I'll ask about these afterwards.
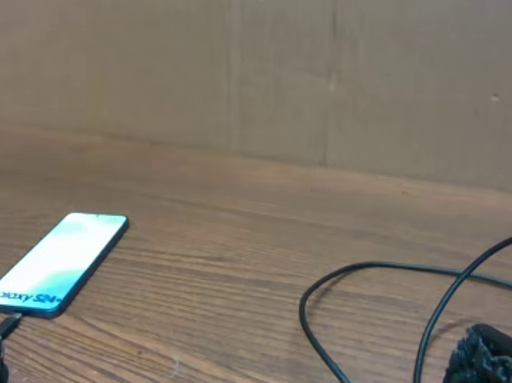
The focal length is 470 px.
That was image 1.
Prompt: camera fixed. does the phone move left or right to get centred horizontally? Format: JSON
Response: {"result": "right"}

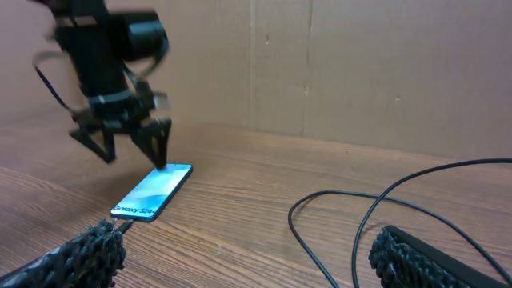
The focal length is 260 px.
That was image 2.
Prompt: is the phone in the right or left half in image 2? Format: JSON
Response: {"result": "left"}

